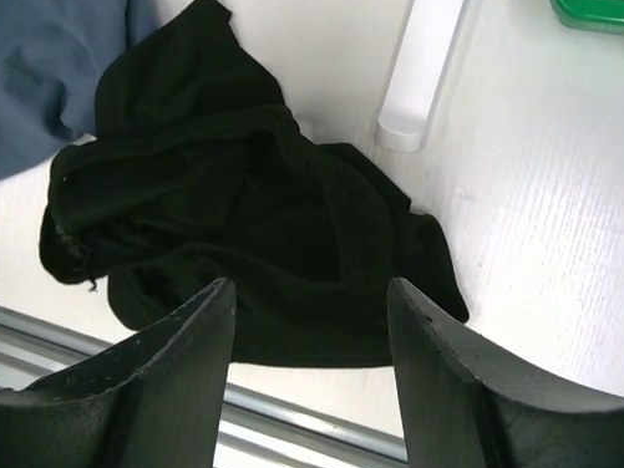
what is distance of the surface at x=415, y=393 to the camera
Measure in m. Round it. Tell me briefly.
The surface at x=415, y=393 sits 0.11m from the camera.
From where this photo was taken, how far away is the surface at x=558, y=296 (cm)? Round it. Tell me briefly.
The distance between the lens and the surface at x=558, y=296 is 30cm.
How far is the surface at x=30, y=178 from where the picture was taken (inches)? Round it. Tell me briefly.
The camera is separated from the surface at x=30, y=178 by 16in.
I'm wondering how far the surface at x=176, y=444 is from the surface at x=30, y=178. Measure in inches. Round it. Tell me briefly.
The 3D distance between the surface at x=30, y=178 and the surface at x=176, y=444 comes to 15in.
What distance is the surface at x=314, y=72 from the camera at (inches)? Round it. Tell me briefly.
Seen from the camera, the surface at x=314, y=72 lies at a depth of 13in.
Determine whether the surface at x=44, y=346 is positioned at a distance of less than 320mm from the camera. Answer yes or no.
no
